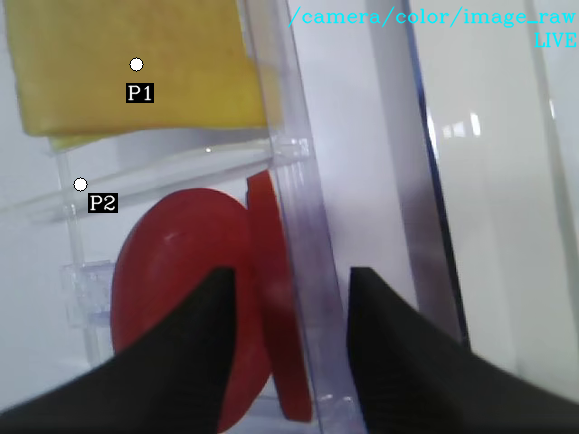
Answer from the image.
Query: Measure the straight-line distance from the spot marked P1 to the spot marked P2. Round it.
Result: 6 in
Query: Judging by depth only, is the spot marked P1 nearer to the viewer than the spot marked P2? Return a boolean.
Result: true
